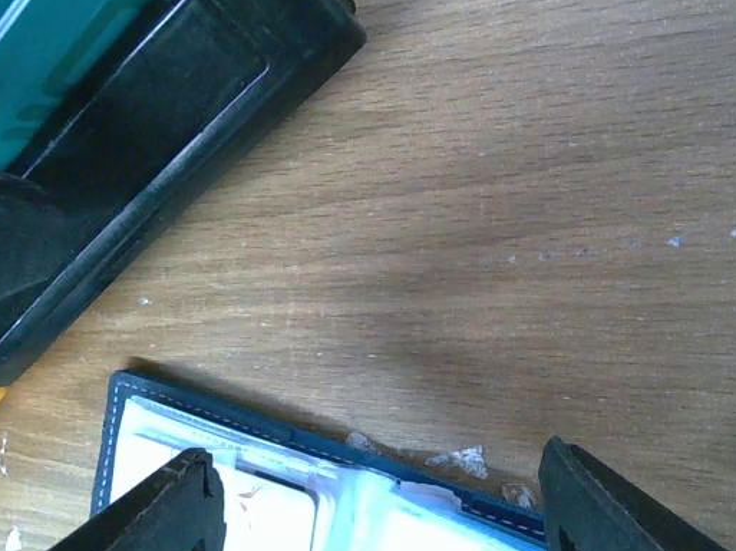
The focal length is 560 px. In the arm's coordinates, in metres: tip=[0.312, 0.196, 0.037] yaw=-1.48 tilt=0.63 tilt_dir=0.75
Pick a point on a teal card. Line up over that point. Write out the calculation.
Teal card: at (76, 5)
Spot straight below the gripper: (433, 442)
Offset right in the image ≈ -0.037 m
Offset up in the image ≈ 0.078 m
Image right, in the arm's axes = (cos(yaw), sin(yaw)) = (cos(-1.48), sin(-1.48)) = (0.091, -0.996)
Image up, in the arm's axes = (-sin(yaw), cos(yaw)) = (0.996, 0.091)
Move = offset right · image right + offset up · image up = -0.037 · (0.091, -0.996) + 0.078 · (0.996, 0.091) = (0.074, 0.044) m
Target = tip + move = (0.312, 0.196) + (0.074, 0.044) = (0.386, 0.240) m
Length of the move = √(0.074² + 0.044²) = 0.086 m
Lined up to begin with (within 0.02 m)? 0.086 ≥ 0.02, so no
